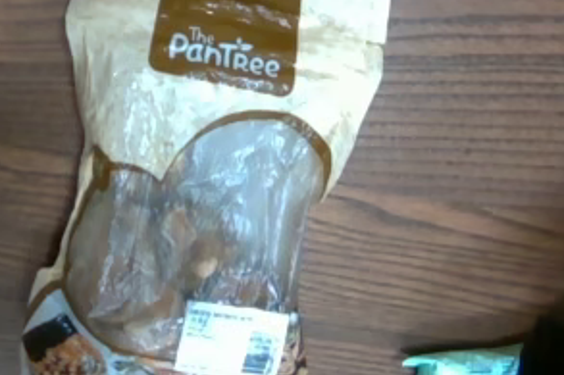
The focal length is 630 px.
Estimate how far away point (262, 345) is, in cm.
29.6
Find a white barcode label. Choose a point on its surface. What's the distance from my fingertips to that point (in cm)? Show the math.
Where the fingertips would meet: pixel (185, 349), depth ≈ 9.5 cm
White barcode label: pixel (233, 337), depth ≈ 29.5 cm
Ahead = object depth − fingertip depth = 29.5 − 9.5 = 20.0 cm
Right of the fingertips ≈ 2.1 cm
Down from the fingertips ≈ 6.5 cm
Total distance = √(ahead² + right² + down²) = √(20.0² + 2.1² + 6.5²) = 21.1 cm
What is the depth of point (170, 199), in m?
0.29
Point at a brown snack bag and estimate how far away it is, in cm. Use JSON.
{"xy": [230, 60], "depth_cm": 29.8}
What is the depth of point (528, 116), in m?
0.34
